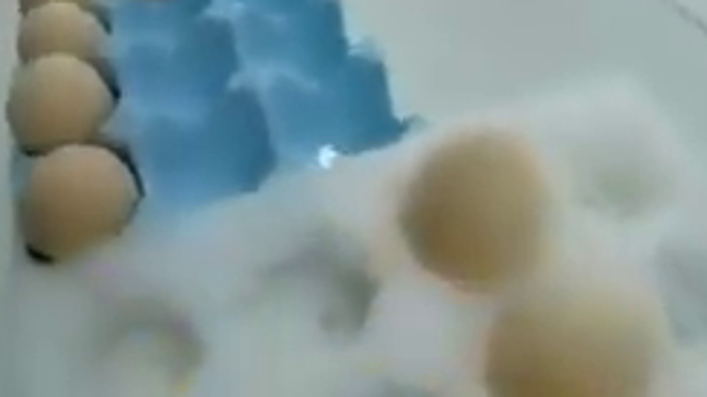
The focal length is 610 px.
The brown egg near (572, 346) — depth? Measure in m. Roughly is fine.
Approximately 0.14 m.
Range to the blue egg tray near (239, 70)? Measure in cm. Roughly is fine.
Approximately 22 cm.
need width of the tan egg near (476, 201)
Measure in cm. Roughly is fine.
Approximately 4 cm.
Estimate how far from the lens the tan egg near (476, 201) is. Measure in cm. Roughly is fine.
Approximately 16 cm.
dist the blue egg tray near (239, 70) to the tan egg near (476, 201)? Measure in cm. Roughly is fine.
Approximately 11 cm.
